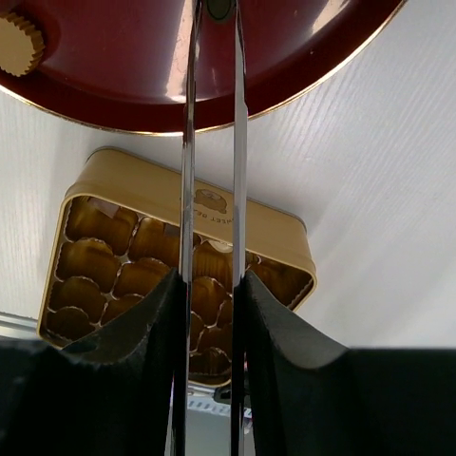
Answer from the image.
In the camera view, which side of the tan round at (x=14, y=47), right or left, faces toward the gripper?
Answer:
Right
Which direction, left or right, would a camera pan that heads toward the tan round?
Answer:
Left
